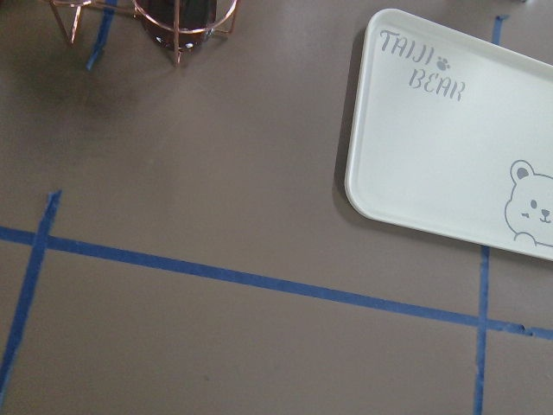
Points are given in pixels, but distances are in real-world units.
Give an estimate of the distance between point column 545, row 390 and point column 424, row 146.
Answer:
The distance is about 10.6 inches.
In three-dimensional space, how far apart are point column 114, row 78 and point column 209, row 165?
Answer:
Around 4.3 inches, point to point.
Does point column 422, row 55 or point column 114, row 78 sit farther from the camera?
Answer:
The farther one is point column 422, row 55.
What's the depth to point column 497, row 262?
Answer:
Roughly 16.0 inches from the viewpoint.
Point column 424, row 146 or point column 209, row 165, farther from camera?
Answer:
The farther one is point column 424, row 146.
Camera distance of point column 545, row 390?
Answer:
It's about 15.6 inches away.
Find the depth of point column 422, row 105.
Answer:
It's roughly 16.3 inches from the lens.
